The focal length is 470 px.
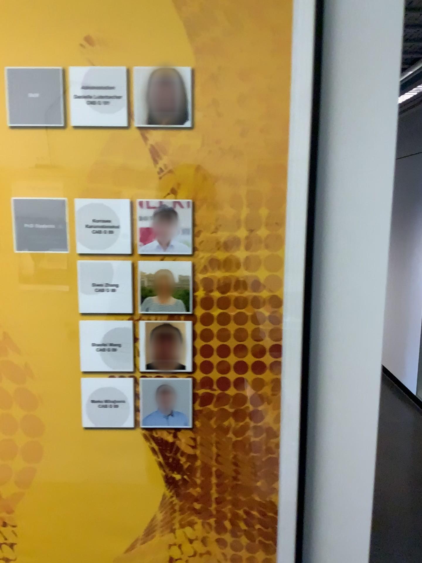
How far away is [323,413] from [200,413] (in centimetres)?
19

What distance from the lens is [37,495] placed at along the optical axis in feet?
2.31

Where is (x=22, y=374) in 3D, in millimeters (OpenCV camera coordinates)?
(-274, 144, 679)

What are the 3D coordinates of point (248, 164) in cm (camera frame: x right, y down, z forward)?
(5, -15, 63)

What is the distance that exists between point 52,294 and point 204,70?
1.22 feet

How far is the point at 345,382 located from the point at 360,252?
0.64ft

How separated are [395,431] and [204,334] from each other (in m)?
3.25

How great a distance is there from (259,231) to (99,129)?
0.26 metres

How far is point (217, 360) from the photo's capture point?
0.67m

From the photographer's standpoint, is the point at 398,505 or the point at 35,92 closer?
the point at 35,92

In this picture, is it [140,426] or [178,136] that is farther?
[140,426]

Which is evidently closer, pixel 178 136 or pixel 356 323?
pixel 178 136

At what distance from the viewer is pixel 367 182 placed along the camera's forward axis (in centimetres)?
65

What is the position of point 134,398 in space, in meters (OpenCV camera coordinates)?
(-0.11, 0.18, 0.68)

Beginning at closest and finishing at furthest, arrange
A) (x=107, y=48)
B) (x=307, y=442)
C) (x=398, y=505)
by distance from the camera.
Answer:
1. (x=107, y=48)
2. (x=307, y=442)
3. (x=398, y=505)

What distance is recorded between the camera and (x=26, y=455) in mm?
698

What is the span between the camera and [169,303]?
0.66 m

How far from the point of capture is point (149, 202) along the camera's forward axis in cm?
64

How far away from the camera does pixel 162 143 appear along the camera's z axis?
0.63 metres

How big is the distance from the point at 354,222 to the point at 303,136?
0.14m

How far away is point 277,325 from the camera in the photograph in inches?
26.2

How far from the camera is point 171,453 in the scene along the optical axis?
691mm

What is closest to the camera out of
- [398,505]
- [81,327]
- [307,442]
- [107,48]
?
[107,48]
